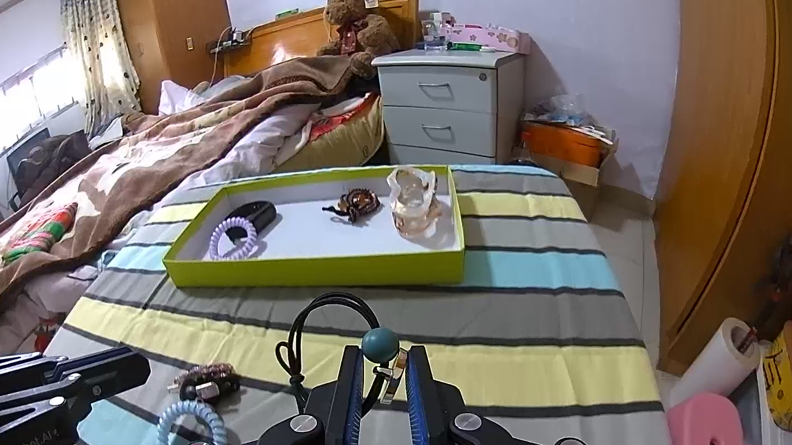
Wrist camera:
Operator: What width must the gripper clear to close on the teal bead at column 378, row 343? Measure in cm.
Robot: 1.3 cm
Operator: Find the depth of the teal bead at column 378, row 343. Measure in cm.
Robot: 11.4 cm
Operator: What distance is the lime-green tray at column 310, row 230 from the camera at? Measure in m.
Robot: 0.341 m
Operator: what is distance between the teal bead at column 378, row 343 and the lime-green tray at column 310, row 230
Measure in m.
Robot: 0.246 m
